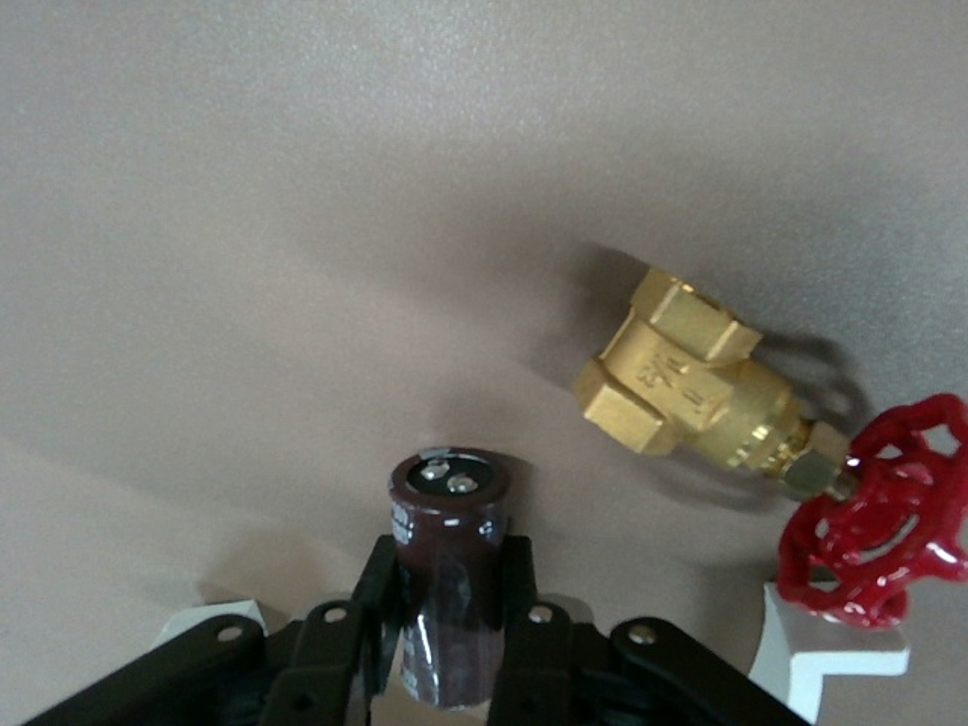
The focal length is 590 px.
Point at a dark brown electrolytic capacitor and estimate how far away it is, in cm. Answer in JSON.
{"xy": [449, 522], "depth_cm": 13.2}
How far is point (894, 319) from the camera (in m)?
0.131
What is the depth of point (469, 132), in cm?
13.1
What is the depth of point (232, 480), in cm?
17.0
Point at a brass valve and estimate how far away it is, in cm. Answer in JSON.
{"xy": [688, 397], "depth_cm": 12.0}
